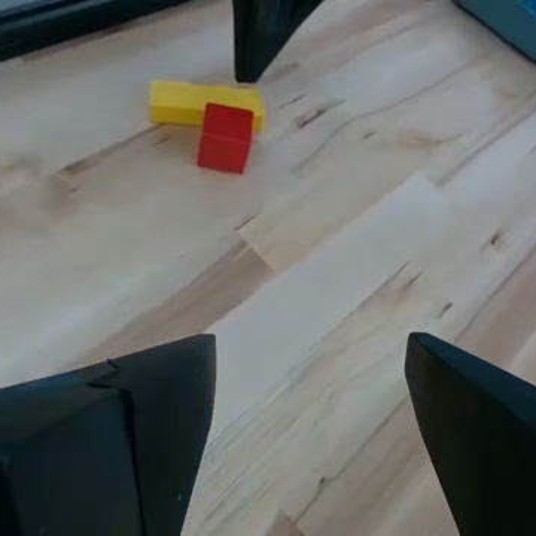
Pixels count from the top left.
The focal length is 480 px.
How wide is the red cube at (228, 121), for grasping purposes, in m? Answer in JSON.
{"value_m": 0.031}
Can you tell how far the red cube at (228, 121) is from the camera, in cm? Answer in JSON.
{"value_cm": 29.7}
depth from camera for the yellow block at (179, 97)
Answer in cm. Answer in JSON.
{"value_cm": 31.2}
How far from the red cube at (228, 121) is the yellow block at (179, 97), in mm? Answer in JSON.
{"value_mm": 42}
